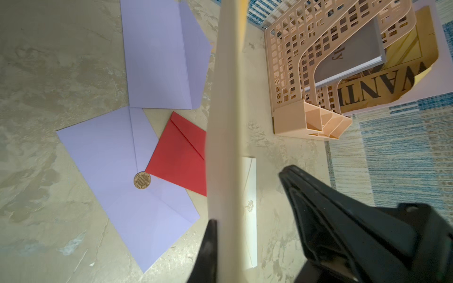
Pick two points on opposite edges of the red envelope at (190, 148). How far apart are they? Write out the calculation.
Real size ~ 10.6 cm
Endpoints: (175, 183), (200, 128)
Size in the image = sqrt((200 - 175)**2 + (183 - 128)**2) = 60 px
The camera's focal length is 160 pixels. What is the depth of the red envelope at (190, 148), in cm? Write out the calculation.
Depth = focal length * real size / size in the image = 160 * 10.6 / 60 = 28.3 cm
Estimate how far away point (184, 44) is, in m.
0.321
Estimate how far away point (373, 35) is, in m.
0.361
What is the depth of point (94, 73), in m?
0.231
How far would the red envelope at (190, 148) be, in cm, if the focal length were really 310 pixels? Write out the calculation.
Depth = focal length * real size / size in the image = 310 * 10.6 / 60 = 54.8 cm
